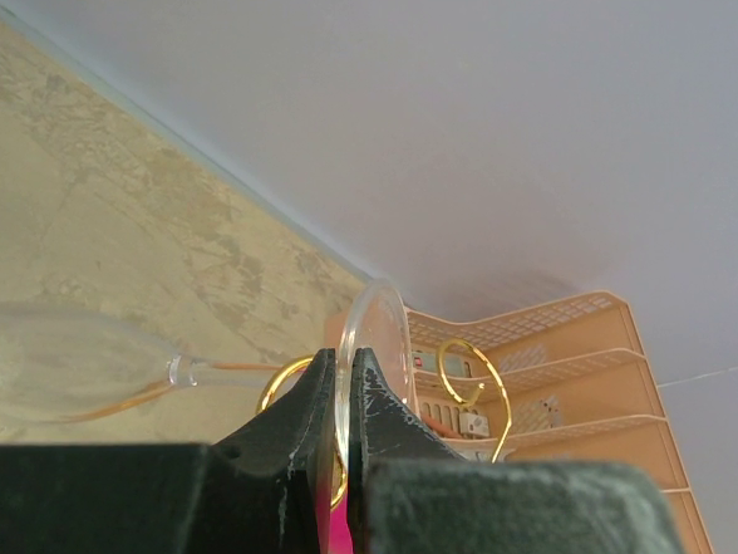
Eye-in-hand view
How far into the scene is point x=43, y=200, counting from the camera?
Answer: 17.9 in
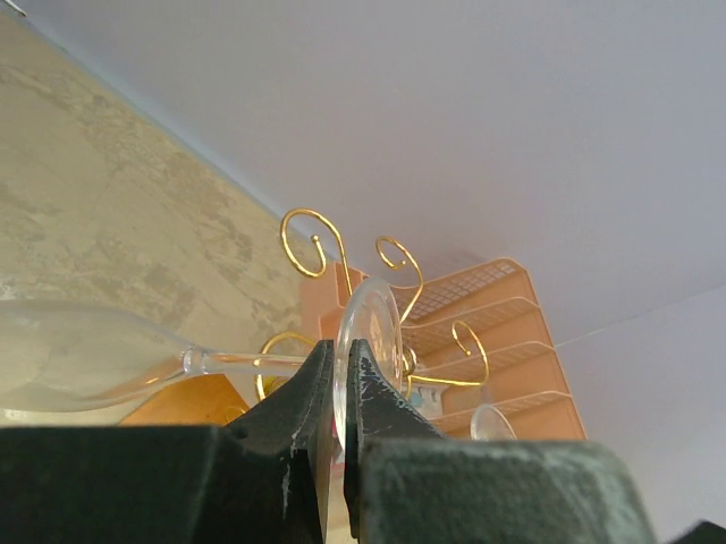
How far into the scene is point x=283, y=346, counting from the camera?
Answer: 26.5 in
